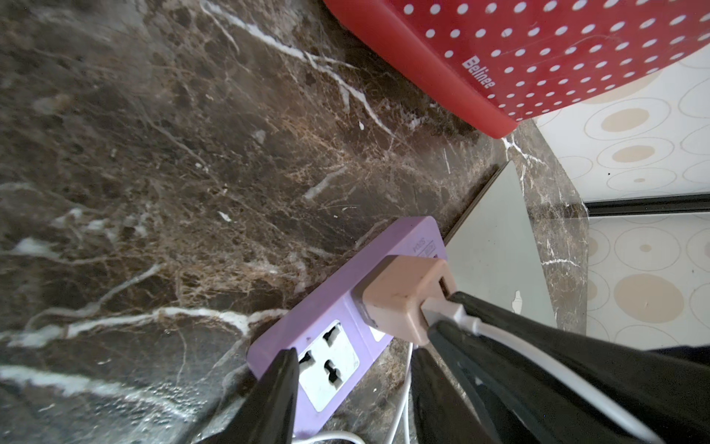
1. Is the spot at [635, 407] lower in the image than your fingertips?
Yes.
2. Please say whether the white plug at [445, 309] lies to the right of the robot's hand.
yes
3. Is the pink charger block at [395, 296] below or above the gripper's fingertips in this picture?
The pink charger block at [395, 296] appears above the gripper's fingertips in the picture.
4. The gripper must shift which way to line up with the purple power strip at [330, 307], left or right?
Looks like left.
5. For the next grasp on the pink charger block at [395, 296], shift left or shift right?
It's right for the pink charger block at [395, 296].
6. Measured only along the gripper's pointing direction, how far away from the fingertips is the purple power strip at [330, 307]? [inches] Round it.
Around 2in forward.
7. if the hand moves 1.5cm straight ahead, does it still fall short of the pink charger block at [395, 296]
yes
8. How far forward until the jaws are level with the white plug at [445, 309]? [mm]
Approximately 17mm.
